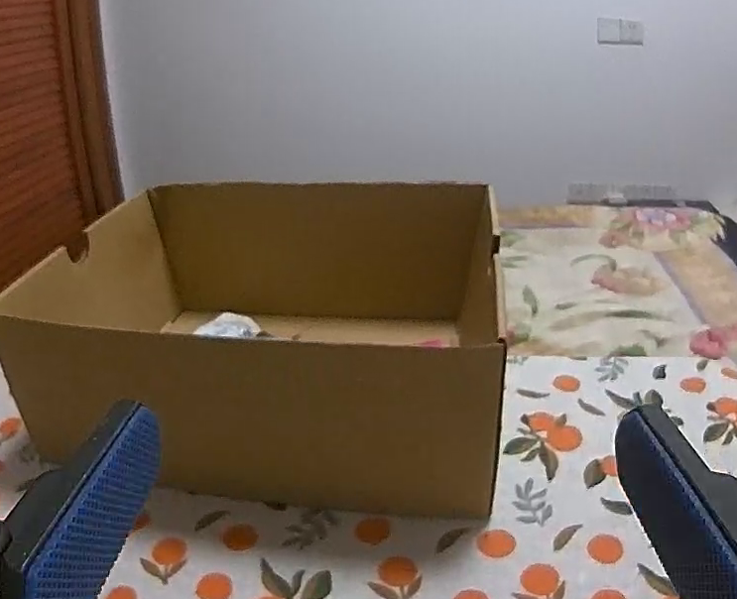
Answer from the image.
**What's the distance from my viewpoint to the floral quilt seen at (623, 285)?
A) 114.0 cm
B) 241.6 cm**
A)

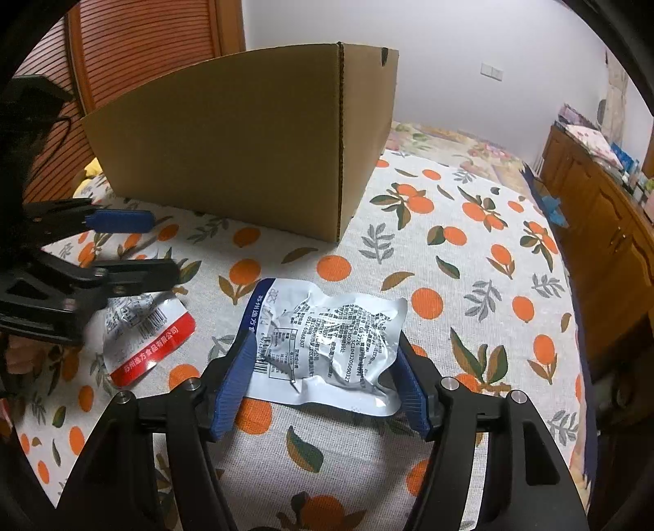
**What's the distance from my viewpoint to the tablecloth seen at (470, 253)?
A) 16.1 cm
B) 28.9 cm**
A)

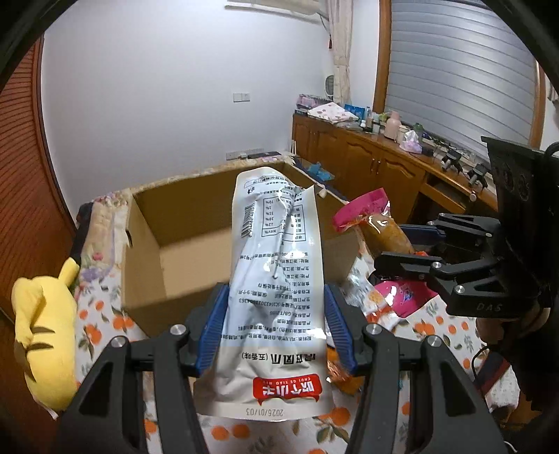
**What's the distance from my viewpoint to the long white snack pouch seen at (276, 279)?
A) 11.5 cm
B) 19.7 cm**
A)

